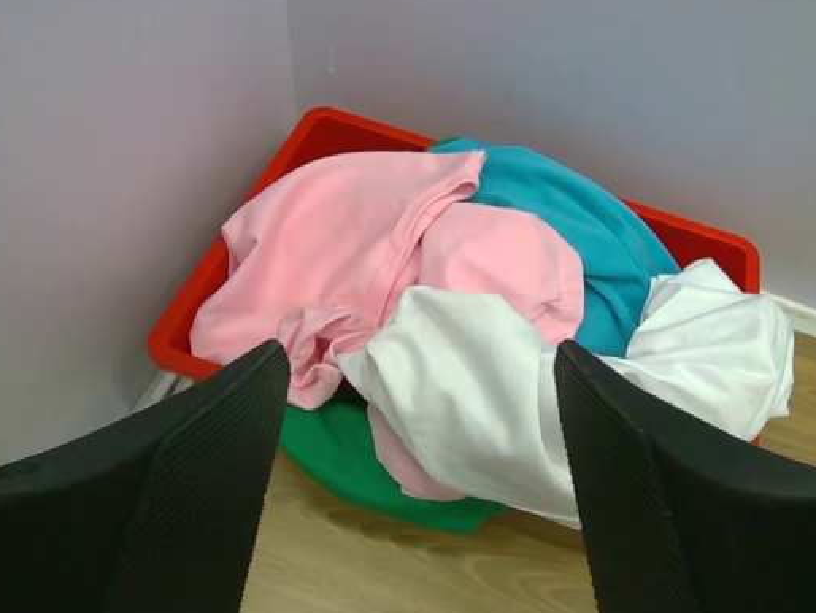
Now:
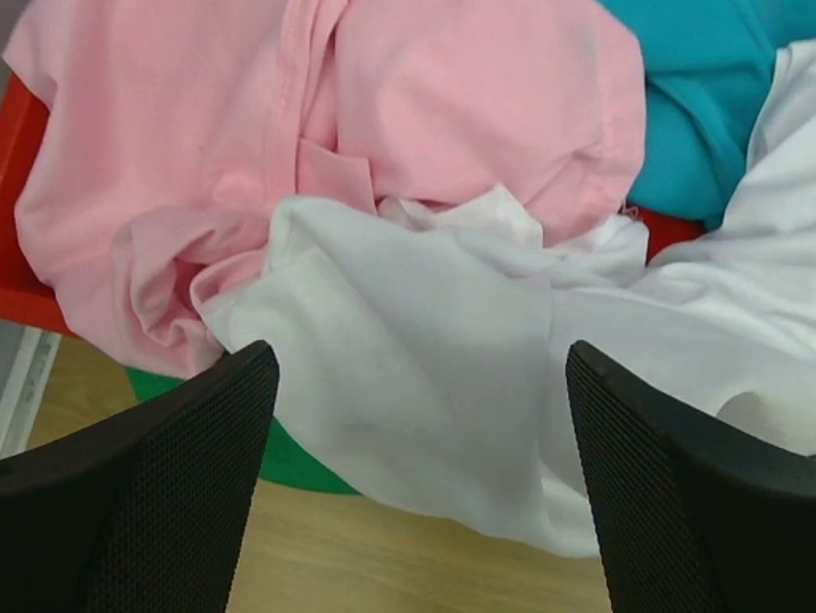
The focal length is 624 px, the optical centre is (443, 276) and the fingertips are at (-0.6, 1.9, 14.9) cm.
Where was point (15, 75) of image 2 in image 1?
[222, 239]
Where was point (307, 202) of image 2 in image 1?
[419, 291]
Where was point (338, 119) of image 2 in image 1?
[419, 277]
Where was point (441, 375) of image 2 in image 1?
[484, 375]
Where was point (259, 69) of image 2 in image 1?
[375, 249]
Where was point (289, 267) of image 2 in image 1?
[407, 320]
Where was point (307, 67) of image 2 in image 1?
[405, 249]
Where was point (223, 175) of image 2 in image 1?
[337, 305]
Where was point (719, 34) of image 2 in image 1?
[621, 262]
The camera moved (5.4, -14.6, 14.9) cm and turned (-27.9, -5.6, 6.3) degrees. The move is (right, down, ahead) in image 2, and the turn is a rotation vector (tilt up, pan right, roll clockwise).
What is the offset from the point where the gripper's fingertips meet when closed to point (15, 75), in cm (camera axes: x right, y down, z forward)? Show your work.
Same point in image 1: (222, 239)
Lens distortion: small
Corrected for the turn = (222, 239) rotated by (27.9, 5.6, -6.3) degrees = (240, -69)
Disparity in x = 240 - 15 = 225 px
Pixels from centre = 240 - 443 = -203 px
Depth = (focal length · move right - pixels from centre · move ahead) / disparity = (624 · 5.4 - (-203) · 14.9) / 225 = (3369.6 - (-3024.7)) / 225 = 6394.3 / 225 = 28.4 cm
Right of the camera ≈ -19.8 cm
Down from the camera ≈ -9.3 cm
From the fingertips = (right, down, depth) - fingertips = (-19.8, -9.3, 28.4) - (-0.6, 1.9, 14.9) = (-19.2, -11.2, 13.5) cm
Between the fingers? no
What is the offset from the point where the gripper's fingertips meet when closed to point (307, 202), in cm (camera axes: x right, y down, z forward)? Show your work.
Same point in image 1: (419, 291)
Lens distortion: small
Corrected for the turn = (419, 291) rotated by (27.9, 5.6, -6.3) degrees = (466, -36)
Disparity in y = -36 - 202 = -238 px
Pixels from centre = -36 - 276 = -312 px
Depth = (focal length · move down - pixels from centre · move ahead) / disparity = (624 · (-14.6) - (-312) · 14.9) / (-238) = (-9110.4 - (-4648.8)) / (-238) = -4461.6 / (-238) = 18.7 cm
Right of the camera = (x - centre x) · depth / focal length = (307 - 443) · 18.7 / 624 = -4.1 cm
Down from the camera = (y - centre y) · depth / focal length = (202 - 276) · 18.7 / 624 = -2.2 cm
From the fingertips = (right, down, depth) - fingertips = (-4.1, -2.2, 18.7) - (-0.6, 1.9, 14.9) = (-3.5, -4.1, 3.8) cm
Between the fingers? no
